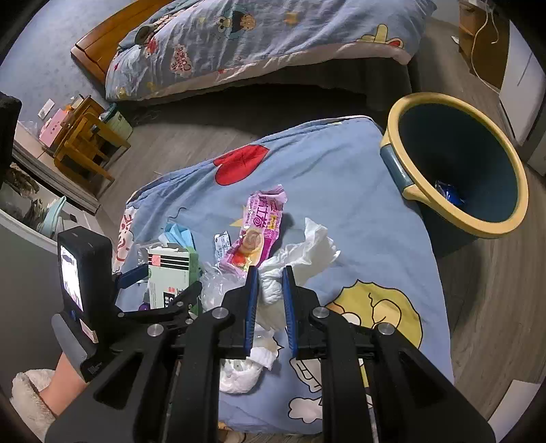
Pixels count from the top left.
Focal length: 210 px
How much distance separates the camera from the surface at column 315, row 202? Use a full sentence. Answer: The camera's distance to the surface at column 315, row 202 comes out to 255 millimeters.
Which is the more distant of the surface at column 402, row 213 and the surface at column 420, row 273? Use a full sentence. Answer: Comparing the surface at column 402, row 213 with the surface at column 420, row 273, the object at greater depth is the surface at column 402, row 213.
Find out if the surface at column 126, row 325 is farther than 200 millimeters from the camera Answer: no
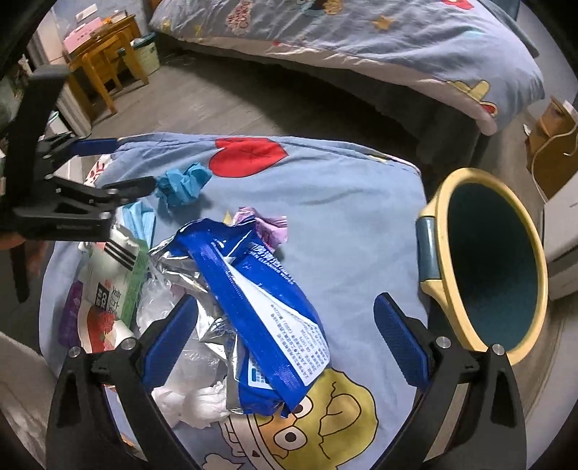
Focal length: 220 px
How much distance separates the camera from the surface at column 133, row 231? Use a full sentence. Answer: The camera's distance to the surface at column 133, row 231 comes out to 190 millimeters.
Which is the more distant of the surface at column 283, row 180 and the surface at column 344, row 49? Use a full sentence. Answer: Comparing the surface at column 283, row 180 with the surface at column 344, row 49, the object at greater depth is the surface at column 344, row 49.
Find out if the surface at column 250, row 191 is farther than 100 millimeters from the camera Answer: yes
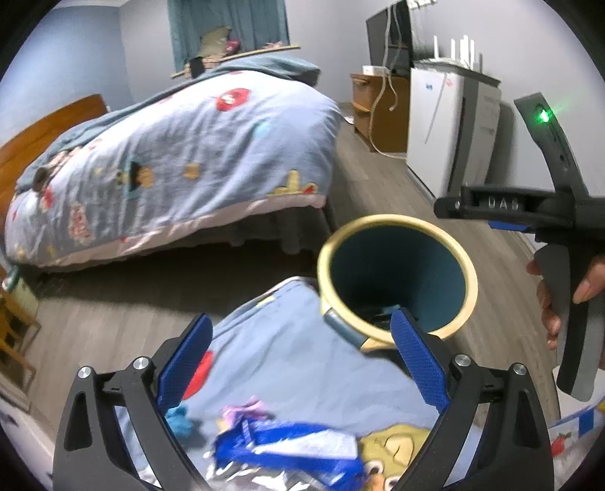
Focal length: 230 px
How much distance separates the camera from the surface at column 346, row 337? Use a full sentence. Answer: The camera's distance to the surface at column 346, row 337 comes out to 280 millimeters.
Which is the more distant of the surface at column 347, row 115 and the surface at column 467, row 134? Use a full sentence. Answer: Comparing the surface at column 347, row 115 with the surface at column 467, row 134, the object at greater depth is the surface at column 347, row 115.
Find out if the surface at column 477, row 204 is farther than 180 millimeters from the camera Answer: no
